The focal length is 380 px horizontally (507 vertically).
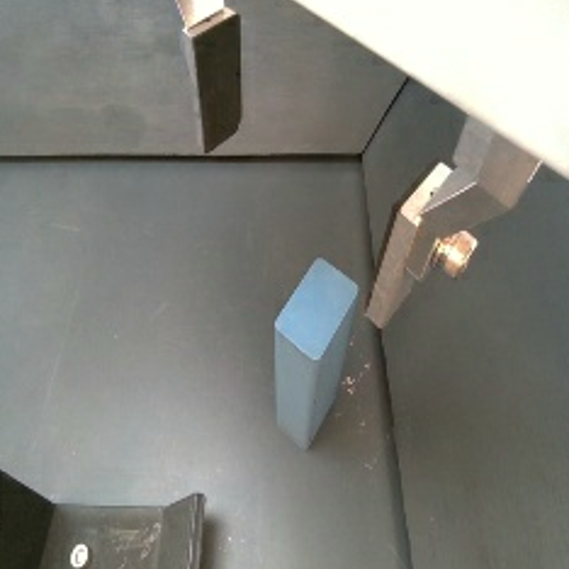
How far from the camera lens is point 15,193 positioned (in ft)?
1.20

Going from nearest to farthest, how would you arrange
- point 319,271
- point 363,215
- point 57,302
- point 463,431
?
point 319,271 → point 463,431 → point 57,302 → point 363,215

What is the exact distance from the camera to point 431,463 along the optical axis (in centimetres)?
23.1

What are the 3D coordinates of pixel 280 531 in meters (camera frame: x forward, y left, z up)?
(0.237, 0.002, -0.116)

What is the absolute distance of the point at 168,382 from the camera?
0.28m

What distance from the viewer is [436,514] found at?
0.723 ft

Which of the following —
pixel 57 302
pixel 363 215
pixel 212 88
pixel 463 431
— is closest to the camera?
pixel 212 88

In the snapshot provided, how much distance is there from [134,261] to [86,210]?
0.247ft

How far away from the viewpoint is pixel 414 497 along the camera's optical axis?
0.23 m

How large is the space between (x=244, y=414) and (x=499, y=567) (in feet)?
0.53

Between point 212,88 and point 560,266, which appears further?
point 560,266

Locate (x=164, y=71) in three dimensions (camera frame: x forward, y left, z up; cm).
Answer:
(36.4, 11.8, 15.6)

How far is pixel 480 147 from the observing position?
9.0cm

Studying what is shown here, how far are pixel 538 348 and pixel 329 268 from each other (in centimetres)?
11.8

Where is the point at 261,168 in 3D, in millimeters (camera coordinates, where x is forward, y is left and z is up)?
(382, 23, 87)

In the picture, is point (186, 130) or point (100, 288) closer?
point (100, 288)

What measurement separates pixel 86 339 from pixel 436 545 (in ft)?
0.87

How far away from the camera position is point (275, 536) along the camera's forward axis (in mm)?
236

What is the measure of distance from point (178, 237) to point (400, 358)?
20.4cm

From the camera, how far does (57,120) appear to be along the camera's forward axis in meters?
0.37

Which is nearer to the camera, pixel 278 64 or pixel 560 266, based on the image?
pixel 560 266

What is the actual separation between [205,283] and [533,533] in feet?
0.81

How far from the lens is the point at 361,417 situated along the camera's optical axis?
270mm
